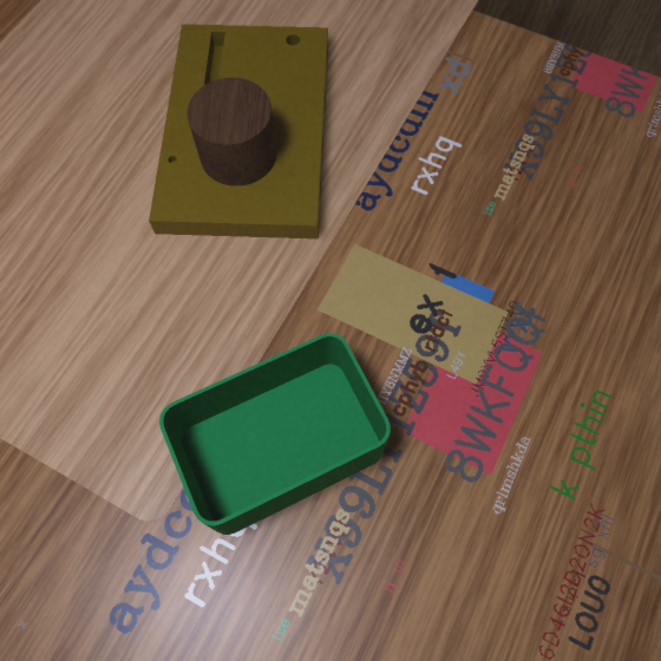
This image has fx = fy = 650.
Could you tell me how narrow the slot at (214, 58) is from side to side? about 0.9 cm
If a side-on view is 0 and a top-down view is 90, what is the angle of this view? about 67°
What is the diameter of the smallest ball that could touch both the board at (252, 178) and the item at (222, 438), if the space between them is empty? about 7.4 cm
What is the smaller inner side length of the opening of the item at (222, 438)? about 5.5 cm
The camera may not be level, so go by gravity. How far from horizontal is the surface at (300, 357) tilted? about 90°
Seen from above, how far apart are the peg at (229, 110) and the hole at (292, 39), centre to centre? about 9.1 cm
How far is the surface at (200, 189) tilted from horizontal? about 0°
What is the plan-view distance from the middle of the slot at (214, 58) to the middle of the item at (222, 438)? about 24.0 cm
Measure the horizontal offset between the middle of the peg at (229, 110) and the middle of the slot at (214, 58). about 7.4 cm
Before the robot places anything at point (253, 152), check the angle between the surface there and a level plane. about 90°
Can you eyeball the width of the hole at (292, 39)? about 0.9 cm
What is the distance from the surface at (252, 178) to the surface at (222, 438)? about 14.3 cm
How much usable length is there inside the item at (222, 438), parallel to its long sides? about 8.8 cm
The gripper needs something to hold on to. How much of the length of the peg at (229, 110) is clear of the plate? about 3.6 cm
